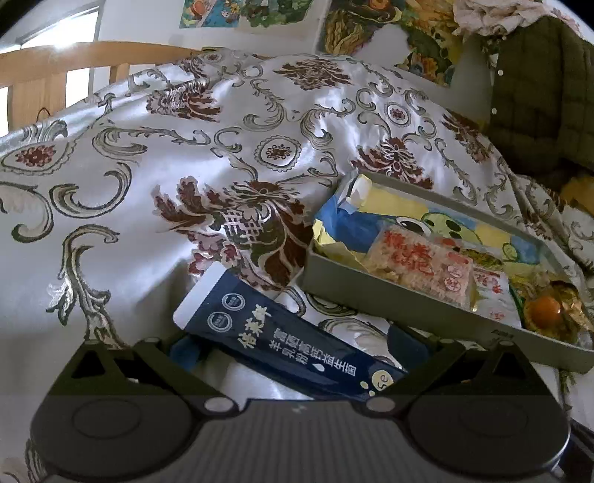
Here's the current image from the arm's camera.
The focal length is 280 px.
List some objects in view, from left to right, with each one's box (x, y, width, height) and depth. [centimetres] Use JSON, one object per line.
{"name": "colorful wall poster", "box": [236, 0, 91, 40], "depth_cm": 72.9}
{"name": "gray shallow box", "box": [300, 172, 294, 201], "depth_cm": 19.0}
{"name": "orange wrapped snack", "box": [362, 225, 111, 84], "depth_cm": 22.1}

